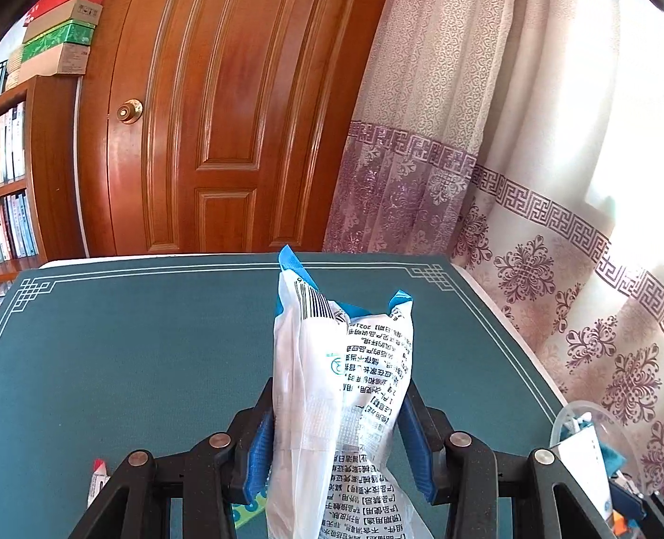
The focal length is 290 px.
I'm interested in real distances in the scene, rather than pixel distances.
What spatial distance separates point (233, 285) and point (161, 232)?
2.047 feet

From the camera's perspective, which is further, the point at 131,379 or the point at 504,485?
the point at 131,379

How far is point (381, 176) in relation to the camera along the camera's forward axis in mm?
548

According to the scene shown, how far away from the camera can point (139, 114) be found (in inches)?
23.23

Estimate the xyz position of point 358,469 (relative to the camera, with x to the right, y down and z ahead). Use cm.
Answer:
(0.7, 5.7, 6.9)

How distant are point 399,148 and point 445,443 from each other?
0.507 m

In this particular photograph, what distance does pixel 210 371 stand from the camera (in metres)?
0.242

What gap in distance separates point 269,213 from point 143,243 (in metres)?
0.424

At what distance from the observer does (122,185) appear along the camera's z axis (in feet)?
2.223

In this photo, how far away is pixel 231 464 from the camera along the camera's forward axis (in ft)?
0.208

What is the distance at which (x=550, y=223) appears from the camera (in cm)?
40.6

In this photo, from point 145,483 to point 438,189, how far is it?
1.771 feet

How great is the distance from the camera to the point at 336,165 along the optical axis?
2.897 ft

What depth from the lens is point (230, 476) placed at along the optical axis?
5.9cm

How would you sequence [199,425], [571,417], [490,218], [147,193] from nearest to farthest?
[199,425], [571,417], [490,218], [147,193]

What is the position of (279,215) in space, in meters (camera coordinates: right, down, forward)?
(-0.169, -0.176, 0.916)

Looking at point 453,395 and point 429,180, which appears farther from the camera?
point 429,180
